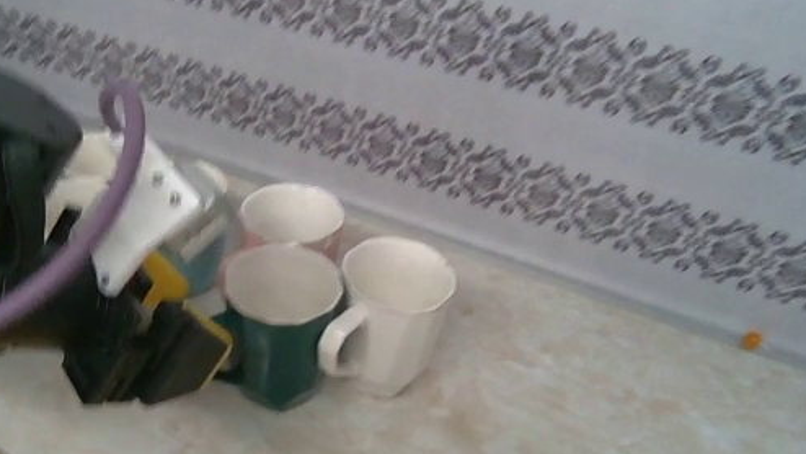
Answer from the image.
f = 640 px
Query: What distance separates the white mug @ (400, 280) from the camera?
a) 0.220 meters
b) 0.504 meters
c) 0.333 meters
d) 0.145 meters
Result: b
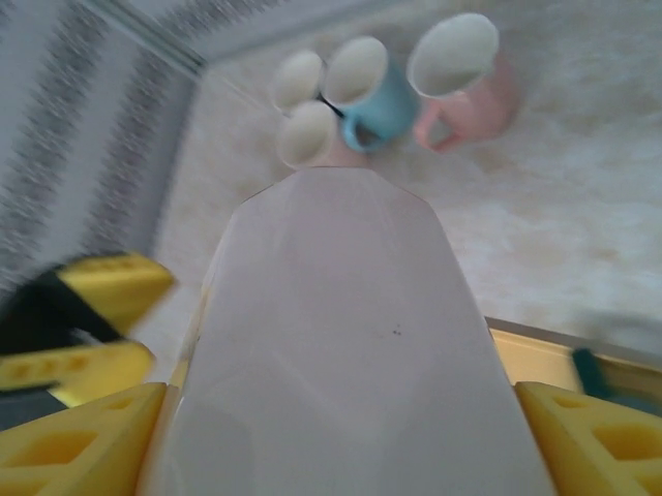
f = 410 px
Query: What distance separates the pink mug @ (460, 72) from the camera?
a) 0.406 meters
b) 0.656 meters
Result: a
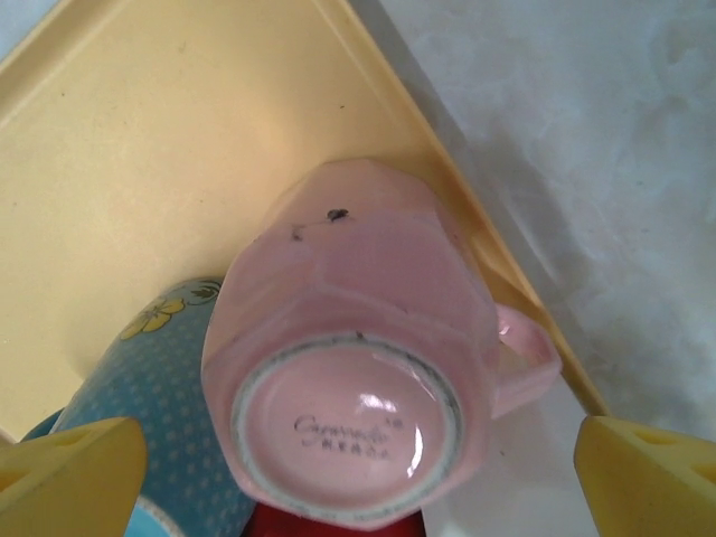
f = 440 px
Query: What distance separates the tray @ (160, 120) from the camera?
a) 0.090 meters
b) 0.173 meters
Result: b
